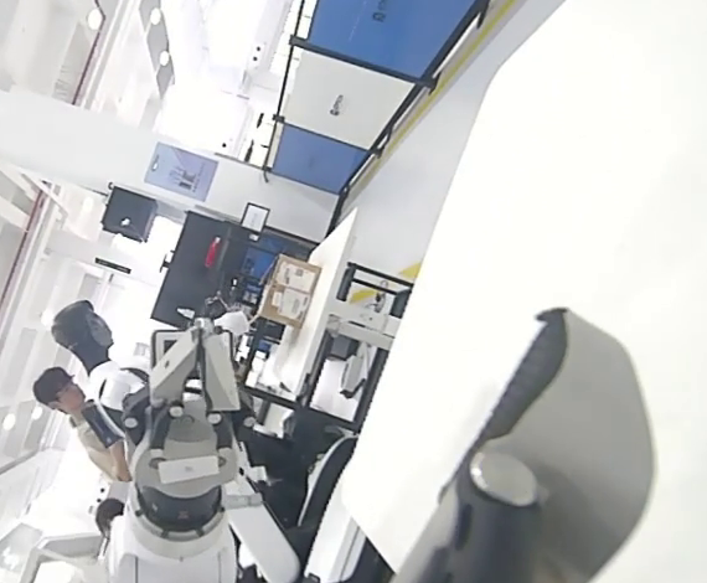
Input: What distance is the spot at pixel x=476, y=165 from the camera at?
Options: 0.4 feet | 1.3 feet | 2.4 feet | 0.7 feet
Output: 2.4 feet
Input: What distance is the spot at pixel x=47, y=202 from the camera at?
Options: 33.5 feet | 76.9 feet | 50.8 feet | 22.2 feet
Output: 22.2 feet
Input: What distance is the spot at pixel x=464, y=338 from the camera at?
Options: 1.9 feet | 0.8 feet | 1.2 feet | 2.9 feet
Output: 1.9 feet
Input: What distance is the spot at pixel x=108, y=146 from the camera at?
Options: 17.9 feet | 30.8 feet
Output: 17.9 feet
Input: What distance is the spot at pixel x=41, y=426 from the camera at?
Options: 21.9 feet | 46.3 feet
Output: 21.9 feet
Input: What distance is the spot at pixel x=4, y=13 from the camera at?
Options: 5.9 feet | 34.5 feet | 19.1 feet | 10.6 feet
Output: 19.1 feet
